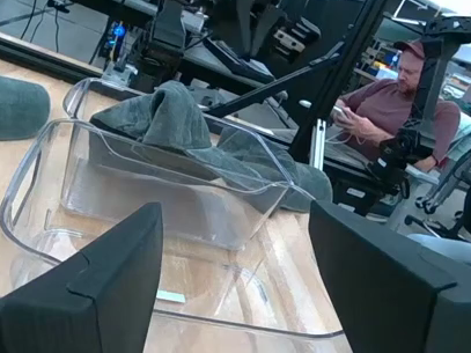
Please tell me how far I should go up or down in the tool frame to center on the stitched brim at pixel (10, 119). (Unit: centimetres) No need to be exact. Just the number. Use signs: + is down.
7
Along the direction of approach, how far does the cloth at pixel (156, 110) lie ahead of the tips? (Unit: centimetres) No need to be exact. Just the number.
24
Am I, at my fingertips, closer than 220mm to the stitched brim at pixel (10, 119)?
no
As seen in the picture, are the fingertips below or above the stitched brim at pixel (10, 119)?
below
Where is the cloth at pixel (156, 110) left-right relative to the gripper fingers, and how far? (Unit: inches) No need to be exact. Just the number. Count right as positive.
-2
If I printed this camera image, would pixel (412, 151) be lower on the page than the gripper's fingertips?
no
